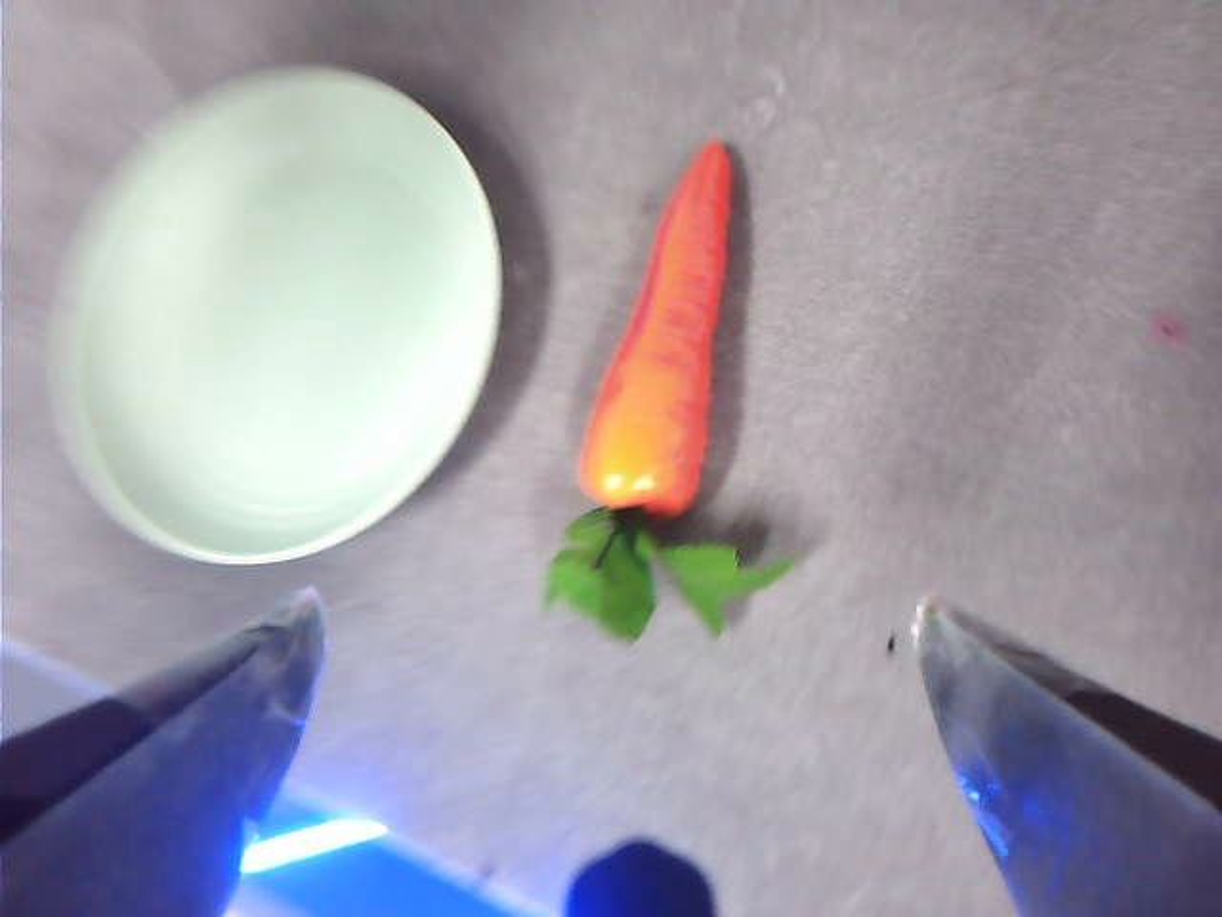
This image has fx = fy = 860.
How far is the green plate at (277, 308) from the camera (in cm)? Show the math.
Real span ≈ 20.1 cm
Edge pixels: (171, 553), (380, 83)
Span in the image = sqrt((380 - 171)^2 + (553 - 83)^2) = 514 px
Depth = focal length * real span / span in the image = 860 * 20.1 / 514 = 33.6 cm
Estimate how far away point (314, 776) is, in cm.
32.9
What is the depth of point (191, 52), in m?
0.403
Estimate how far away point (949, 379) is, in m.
0.288
